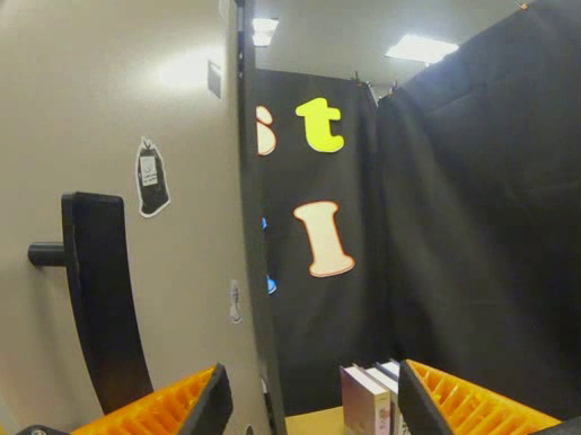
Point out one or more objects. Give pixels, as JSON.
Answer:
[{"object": "cabinet door", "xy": [93, 187]}]

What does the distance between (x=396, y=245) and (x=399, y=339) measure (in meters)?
0.432

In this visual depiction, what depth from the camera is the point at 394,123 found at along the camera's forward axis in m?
1.553

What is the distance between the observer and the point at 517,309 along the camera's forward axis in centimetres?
87.5

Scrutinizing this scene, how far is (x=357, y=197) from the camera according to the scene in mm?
1570

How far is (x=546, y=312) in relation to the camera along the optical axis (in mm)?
776

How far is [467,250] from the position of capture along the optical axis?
1091mm

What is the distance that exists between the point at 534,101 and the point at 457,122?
1.188 feet

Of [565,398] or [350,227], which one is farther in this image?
[350,227]

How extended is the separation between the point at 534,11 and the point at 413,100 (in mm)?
736

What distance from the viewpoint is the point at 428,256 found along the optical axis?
1.262 m

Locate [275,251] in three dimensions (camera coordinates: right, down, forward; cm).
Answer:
(-5.8, 15.2, 142.1)

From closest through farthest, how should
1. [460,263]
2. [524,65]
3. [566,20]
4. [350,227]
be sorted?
[566,20], [524,65], [460,263], [350,227]

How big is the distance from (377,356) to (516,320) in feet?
2.080

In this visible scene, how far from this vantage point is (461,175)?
1149 millimetres

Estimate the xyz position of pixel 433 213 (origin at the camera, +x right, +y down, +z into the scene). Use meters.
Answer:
(0.516, -0.015, 1.265)

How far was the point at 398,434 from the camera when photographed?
0.514 meters

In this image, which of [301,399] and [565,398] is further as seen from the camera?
[301,399]
